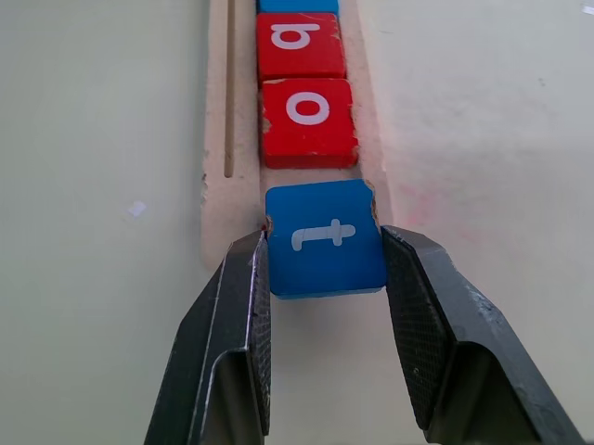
From the camera's viewpoint, is the spot at (149, 267) closer in than the spot at (240, 412)? (Y/N)
N
The spot at (404, 266) is how far from the camera? Measure in centimeters.
8.0 cm
How far away from the viewer does the spot at (267, 93) sit? Measure in centimeters.
12.7 cm
Determine whether the spot at (503, 273) is positioned at a distance of less than 30 cm from the camera. (Y/N)
Y
Does the spot at (467, 197) appear deeper in the image than the spot at (195, 327)? (Y/N)
Y
